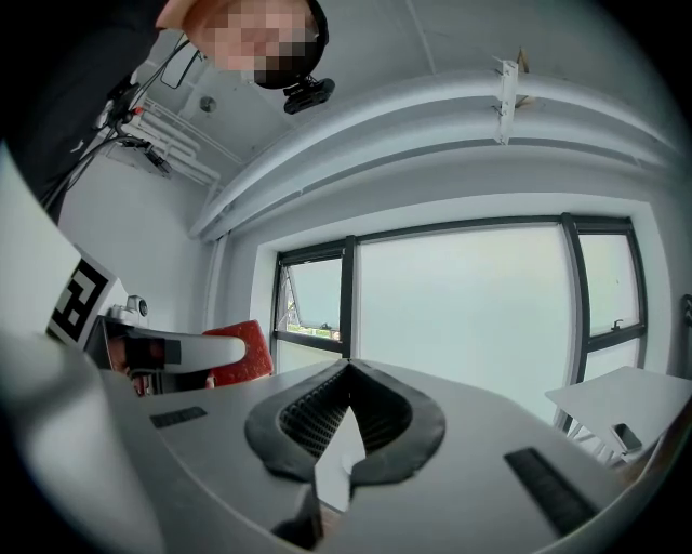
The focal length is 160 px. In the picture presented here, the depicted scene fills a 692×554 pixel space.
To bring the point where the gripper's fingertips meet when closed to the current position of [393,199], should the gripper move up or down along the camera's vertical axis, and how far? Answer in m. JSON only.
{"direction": "up", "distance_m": 0.499}

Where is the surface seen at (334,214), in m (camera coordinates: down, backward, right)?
(-0.420, -1.065, -0.091)

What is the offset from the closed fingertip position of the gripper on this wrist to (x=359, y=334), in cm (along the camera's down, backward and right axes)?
(38.6, -108.7, 9.3)

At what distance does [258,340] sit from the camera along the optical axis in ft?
0.51

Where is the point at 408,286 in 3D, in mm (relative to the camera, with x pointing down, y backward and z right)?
(65, -1088, 414)

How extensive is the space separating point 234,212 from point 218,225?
39.6 cm

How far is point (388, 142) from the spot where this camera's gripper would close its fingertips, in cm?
89.6

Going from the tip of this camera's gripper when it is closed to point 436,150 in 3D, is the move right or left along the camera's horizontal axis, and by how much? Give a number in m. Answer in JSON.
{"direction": "right", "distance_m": 0.474}

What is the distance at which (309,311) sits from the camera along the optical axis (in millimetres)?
1656

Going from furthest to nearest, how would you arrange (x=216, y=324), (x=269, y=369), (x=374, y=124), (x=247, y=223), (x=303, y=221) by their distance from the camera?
1. (x=216, y=324)
2. (x=247, y=223)
3. (x=303, y=221)
4. (x=374, y=124)
5. (x=269, y=369)

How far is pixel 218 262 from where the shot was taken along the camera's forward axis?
1.61 meters

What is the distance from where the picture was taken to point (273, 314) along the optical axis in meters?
1.58

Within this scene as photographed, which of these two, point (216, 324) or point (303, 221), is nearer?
point (303, 221)

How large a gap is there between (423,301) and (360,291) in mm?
464

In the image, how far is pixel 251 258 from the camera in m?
1.51

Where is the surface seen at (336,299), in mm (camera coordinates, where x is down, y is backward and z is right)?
(201, -1454, -102)

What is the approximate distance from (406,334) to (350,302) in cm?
45.0

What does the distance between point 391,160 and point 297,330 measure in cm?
172.5

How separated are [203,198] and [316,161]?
6.620ft

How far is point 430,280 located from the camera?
102.0cm

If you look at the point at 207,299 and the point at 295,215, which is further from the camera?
the point at 207,299

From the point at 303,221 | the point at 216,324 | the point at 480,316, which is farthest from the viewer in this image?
the point at 216,324

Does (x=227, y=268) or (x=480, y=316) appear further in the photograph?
(x=227, y=268)

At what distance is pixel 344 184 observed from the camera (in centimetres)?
101.3

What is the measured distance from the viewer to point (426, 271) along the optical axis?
104.2 centimetres

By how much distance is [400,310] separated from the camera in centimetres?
108.8

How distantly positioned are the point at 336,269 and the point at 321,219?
48.0cm
